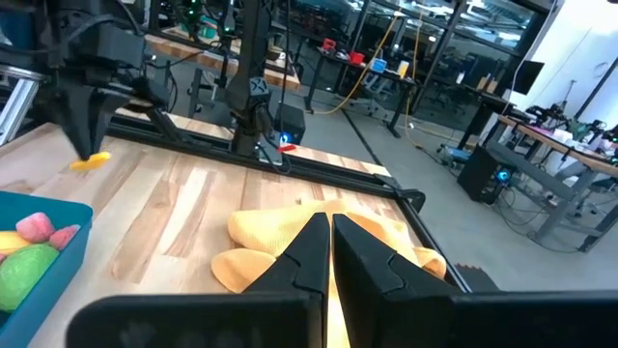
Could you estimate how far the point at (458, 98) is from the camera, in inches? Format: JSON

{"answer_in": 190.5}

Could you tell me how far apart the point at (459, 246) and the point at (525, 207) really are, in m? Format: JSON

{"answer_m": 1.577}

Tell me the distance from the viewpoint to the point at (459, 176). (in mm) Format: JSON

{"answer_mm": 3524}

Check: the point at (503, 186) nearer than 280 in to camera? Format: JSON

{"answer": true}

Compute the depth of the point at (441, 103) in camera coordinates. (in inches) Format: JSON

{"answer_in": 193.9}

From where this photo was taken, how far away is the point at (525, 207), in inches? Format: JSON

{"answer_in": 131.3}

